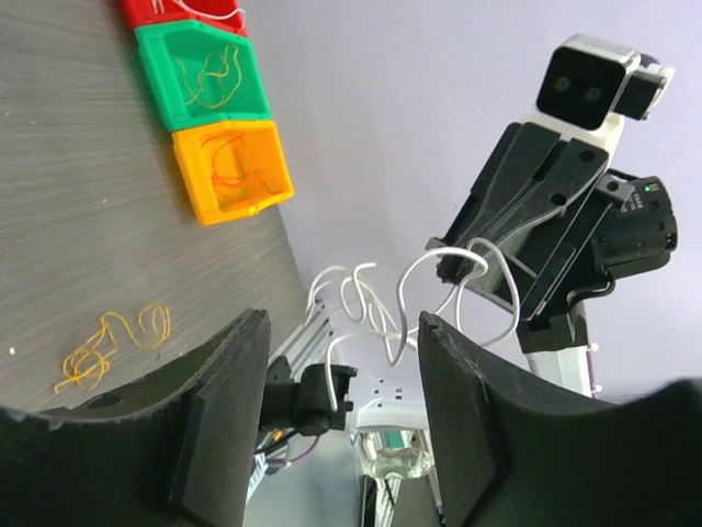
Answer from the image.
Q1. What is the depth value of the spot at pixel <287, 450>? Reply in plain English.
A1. Its depth is about 68 cm.

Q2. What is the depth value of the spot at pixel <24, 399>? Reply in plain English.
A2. Its depth is about 34 cm.

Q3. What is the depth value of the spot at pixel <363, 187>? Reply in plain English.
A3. Its depth is about 81 cm.

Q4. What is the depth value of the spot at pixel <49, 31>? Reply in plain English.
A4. Its depth is about 42 cm.

